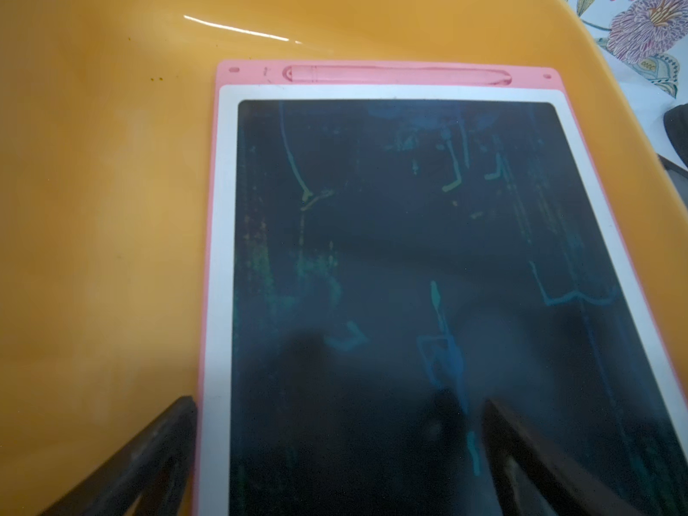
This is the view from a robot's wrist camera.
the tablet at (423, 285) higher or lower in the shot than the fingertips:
higher
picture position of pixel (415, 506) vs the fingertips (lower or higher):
lower
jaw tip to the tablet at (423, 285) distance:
2.0 in
